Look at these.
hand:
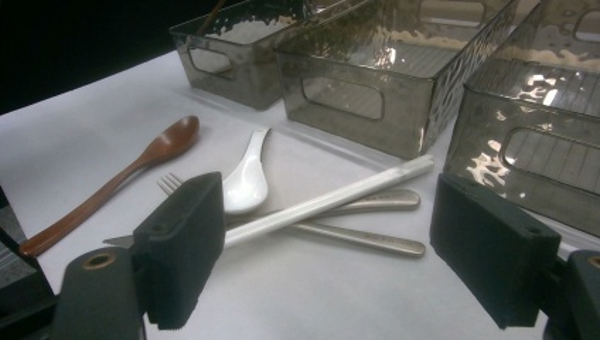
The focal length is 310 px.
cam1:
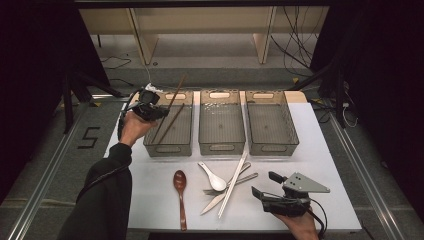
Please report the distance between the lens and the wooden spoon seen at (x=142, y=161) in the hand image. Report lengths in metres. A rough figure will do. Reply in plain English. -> 0.29 metres or so.
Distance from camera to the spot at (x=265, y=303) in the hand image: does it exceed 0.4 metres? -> No
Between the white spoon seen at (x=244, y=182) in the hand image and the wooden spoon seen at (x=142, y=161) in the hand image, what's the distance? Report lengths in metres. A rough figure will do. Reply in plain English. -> It comes to 0.11 metres.
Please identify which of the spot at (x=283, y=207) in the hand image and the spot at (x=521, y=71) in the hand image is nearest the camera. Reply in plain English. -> The spot at (x=283, y=207) in the hand image is nearer the lens.
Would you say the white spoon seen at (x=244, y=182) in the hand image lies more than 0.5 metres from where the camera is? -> No
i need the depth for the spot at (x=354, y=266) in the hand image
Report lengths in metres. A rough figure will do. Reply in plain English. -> Roughly 0.19 metres from the viewpoint.
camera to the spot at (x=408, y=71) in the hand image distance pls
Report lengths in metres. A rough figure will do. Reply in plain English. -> Estimated at 0.39 metres.
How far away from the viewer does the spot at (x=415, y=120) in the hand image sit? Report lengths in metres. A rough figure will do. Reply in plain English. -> It's about 0.23 metres away.
